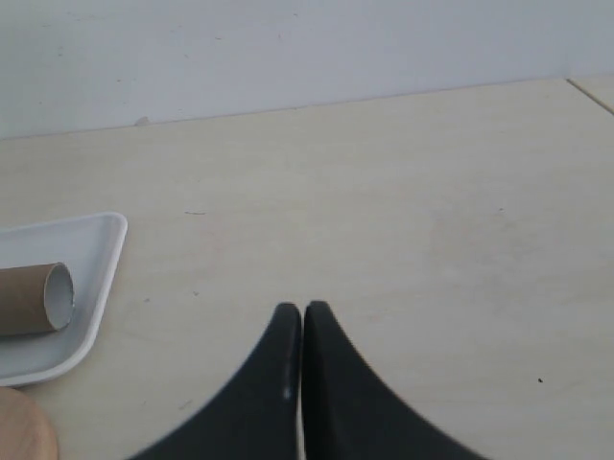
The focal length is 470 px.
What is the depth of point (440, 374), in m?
0.298
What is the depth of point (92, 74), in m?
0.635
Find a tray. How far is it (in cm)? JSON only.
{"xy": [88, 241], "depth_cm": 45.1}
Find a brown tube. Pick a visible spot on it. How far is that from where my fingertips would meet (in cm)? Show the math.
Where the fingertips would meet: pixel (303, 336), depth ~ 12.0 cm
Brown tube: pixel (36, 294), depth ~ 32.8 cm
Ahead = object depth - fingertip depth = 32.8 - 12.0 = 20.8 cm
Right of the fingertips ~ -18.4 cm
Down from the fingertips ~ 2.6 cm
Straight-line distance = sqrt(ahead**2 + right**2 + down**2) = sqrt(20.8**2 + (-18.4)**2 + 2.6**2) = 27.9 cm
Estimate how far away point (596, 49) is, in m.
0.634
